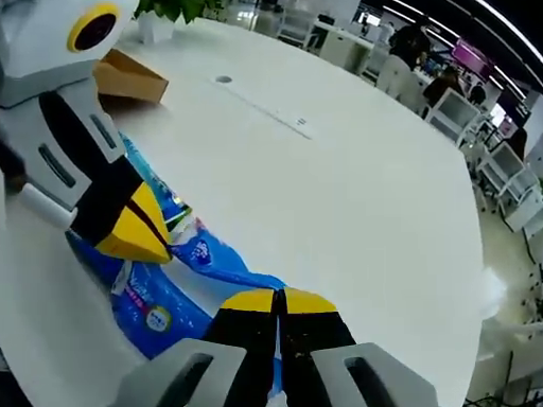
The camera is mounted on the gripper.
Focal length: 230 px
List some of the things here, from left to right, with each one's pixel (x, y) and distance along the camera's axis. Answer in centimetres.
1. brown cardboard box: [118, 74]; 22.4 cm
2. white office chair: [266, 23]; 424.1 cm
3. white office chair: [295, 25]; 260.6 cm
4. white office chair: [378, 55]; 233.7 cm
5. white office chair: [410, 93]; 224.1 cm
6. white office chair: [454, 116]; 172.0 cm

